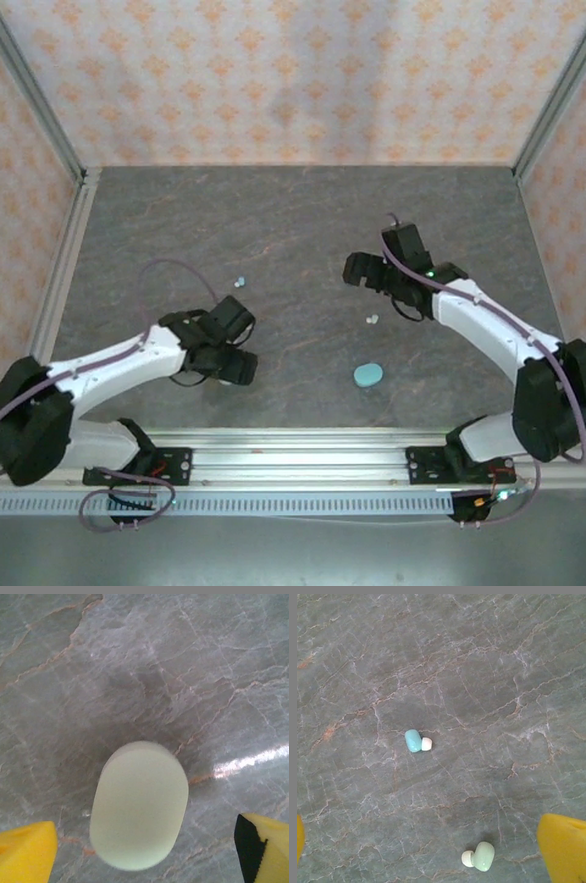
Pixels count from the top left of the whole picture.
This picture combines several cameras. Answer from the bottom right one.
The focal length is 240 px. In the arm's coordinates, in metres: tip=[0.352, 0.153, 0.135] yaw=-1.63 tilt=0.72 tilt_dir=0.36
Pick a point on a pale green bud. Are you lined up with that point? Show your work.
Pale green bud: at (480, 858)
Where the gripper would land if lowered vertically: (466, 801)
Error right in the picture ≈ 0.010 m
Error up in the picture ≈ -0.041 m
Picture right, in the arm's axes = (cos(yaw), sin(yaw)) = (cos(-1.63), sin(-1.63)) = (-0.059, -0.998)
Picture up, in the arm's axes = (-sin(yaw), cos(yaw)) = (0.998, -0.059)
Move = error right * picture right + error up * picture up = 0.010 * (-0.059, -0.998) + (-0.041) * (0.998, -0.059) = (-0.042, -0.008) m
Goal = tip + move = (0.352, 0.153) + (-0.042, -0.008) = (0.310, 0.145) m
Distance to move = sqrt((-0.042)^2 + (-0.008)^2) = 0.043 m
Lined up (within 0.02 m)? 0.043 >= 0.02, so no
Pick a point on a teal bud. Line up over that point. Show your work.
Teal bud: at (416, 740)
Where the gripper would land if lowered vertically: (466, 801)
Error right in the picture ≈ -0.040 m
Error up in the picture ≈ 0.054 m
Picture right, in the arm's axes = (cos(yaw), sin(yaw)) = (cos(-1.63), sin(-1.63)) = (-0.059, -0.998)
Picture up, in the arm's axes = (-sin(yaw), cos(yaw)) = (0.998, -0.059)
Move = error right * picture right + error up * picture up = -0.040 * (-0.059, -0.998) + 0.054 * (0.998, -0.059) = (0.056, 0.037) m
Goal = tip + move = (0.352, 0.153) + (0.056, 0.037) = (0.408, 0.190) m
Distance to move = sqrt(0.056^2 + 0.037^2) = 0.067 m
Lined up before moving (within 0.02 m)? 0.067 >= 0.02, so no
